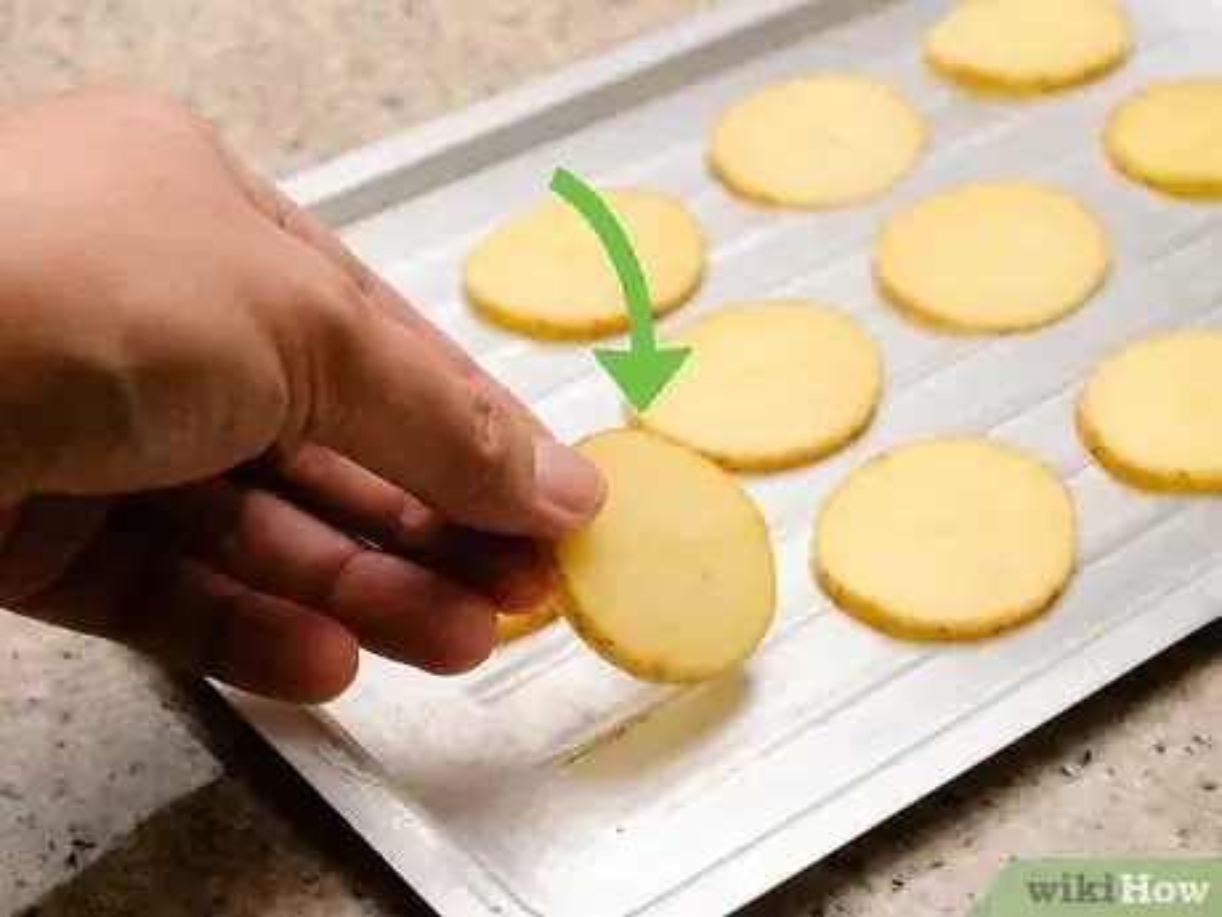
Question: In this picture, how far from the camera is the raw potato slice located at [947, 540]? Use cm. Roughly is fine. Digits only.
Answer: 59

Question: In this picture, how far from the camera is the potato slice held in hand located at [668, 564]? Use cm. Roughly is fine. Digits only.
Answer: 54

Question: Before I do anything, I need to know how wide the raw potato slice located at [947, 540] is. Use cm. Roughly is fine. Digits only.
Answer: 5

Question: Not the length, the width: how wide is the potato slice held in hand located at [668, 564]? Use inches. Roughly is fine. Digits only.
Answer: 2

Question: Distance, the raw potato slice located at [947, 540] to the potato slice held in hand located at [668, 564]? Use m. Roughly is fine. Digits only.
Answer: 0.07

